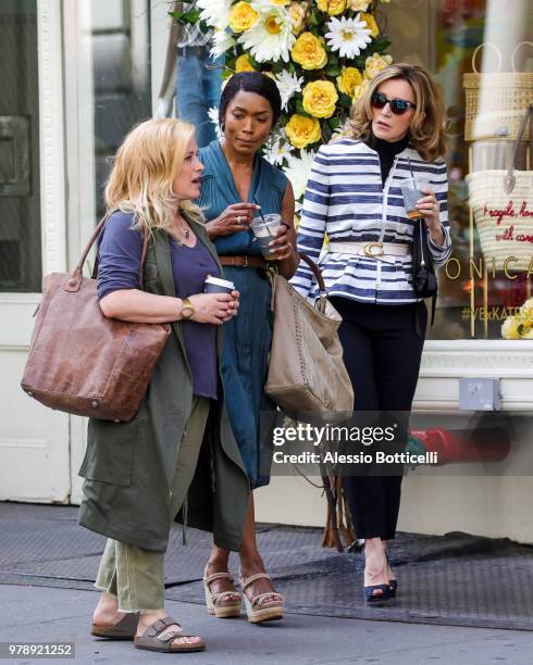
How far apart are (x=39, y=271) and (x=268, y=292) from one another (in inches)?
197

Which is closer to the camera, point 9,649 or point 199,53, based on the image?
point 9,649

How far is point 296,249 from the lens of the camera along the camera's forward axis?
10672mm

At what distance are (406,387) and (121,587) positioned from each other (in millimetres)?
2096

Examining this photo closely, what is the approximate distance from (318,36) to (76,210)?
9.16 ft

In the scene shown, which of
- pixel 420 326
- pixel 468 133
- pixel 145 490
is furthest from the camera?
pixel 468 133

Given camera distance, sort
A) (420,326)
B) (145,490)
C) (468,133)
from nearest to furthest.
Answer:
(145,490), (420,326), (468,133)

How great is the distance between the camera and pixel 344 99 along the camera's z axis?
12594 mm

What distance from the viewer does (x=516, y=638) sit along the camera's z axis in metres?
9.80

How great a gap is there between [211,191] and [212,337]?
102 centimetres

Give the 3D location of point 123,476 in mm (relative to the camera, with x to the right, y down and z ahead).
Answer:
(-425, 428, 9156)

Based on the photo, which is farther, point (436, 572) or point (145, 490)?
point (436, 572)

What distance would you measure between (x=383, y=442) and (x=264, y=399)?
45.3 inches

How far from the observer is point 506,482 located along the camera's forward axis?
42.3 feet

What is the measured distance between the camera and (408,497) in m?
13.3

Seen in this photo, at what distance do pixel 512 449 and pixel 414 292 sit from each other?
2.14 m

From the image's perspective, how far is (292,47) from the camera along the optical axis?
12437 millimetres

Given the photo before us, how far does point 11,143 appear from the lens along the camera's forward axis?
1537 cm

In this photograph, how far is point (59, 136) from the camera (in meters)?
15.0

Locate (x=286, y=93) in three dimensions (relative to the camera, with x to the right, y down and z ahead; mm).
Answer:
(82, -969, 12516)

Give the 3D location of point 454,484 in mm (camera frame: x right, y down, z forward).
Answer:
(796, 644, 13086)

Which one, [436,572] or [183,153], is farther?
[436,572]

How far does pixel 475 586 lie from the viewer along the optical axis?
1150cm
